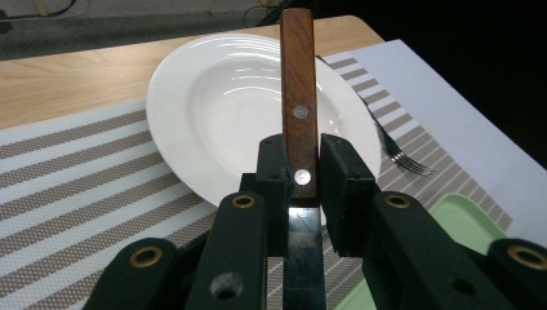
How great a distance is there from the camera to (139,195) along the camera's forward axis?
208mm

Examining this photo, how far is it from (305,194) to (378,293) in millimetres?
36

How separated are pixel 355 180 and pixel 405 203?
0.013 metres

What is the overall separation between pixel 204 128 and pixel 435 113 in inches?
13.17

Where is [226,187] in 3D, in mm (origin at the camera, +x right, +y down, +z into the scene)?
(-34, 23, 200)

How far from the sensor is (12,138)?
201 mm

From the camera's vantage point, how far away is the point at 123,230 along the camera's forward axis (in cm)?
19.2

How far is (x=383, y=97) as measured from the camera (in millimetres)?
381

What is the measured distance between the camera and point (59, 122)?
0.720ft

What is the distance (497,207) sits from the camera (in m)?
0.330

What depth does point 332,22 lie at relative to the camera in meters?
0.490

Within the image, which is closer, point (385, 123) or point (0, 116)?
point (0, 116)

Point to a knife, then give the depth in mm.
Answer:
(297, 123), 100 mm

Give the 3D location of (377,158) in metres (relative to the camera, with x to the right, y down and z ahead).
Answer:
(0.096, 0.003, 0.259)

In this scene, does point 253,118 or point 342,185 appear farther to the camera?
point 253,118

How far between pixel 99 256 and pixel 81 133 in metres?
0.100

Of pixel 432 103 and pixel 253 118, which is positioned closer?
pixel 253 118

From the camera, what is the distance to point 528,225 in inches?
12.98
